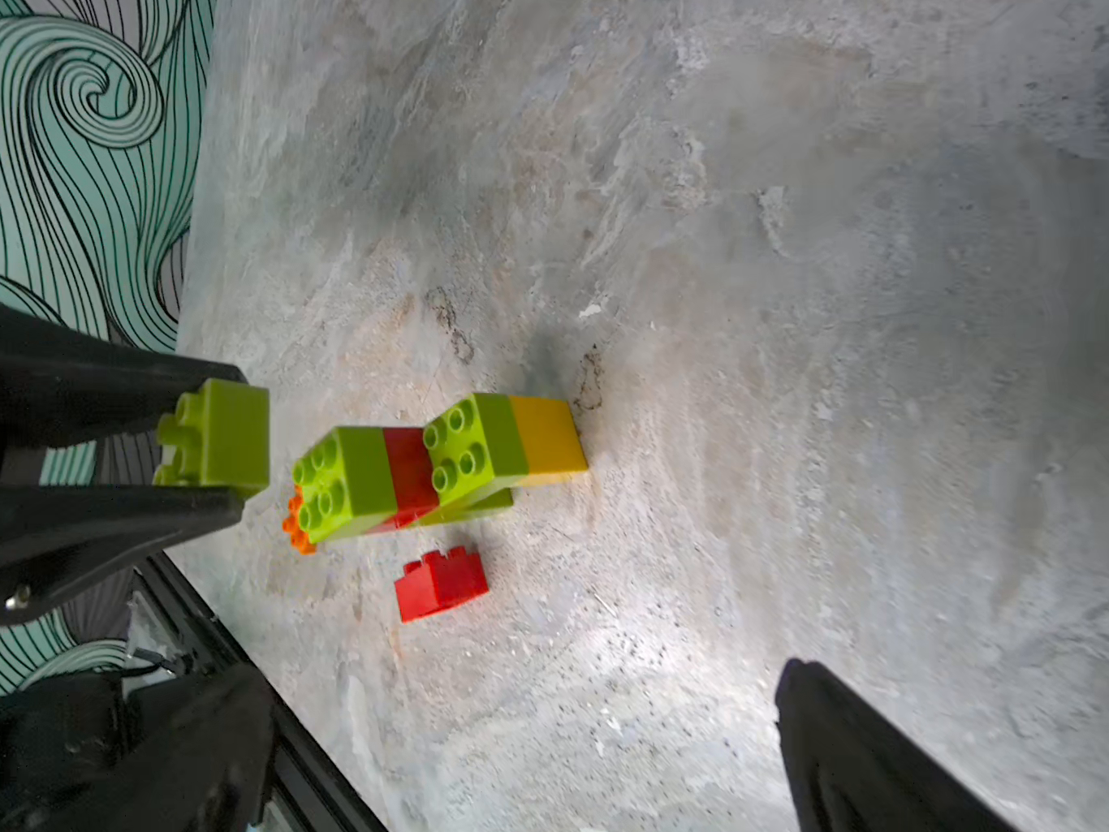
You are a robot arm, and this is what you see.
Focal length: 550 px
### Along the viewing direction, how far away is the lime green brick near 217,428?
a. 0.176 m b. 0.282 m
a. 0.176 m

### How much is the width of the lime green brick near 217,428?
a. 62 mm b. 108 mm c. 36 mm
c. 36 mm

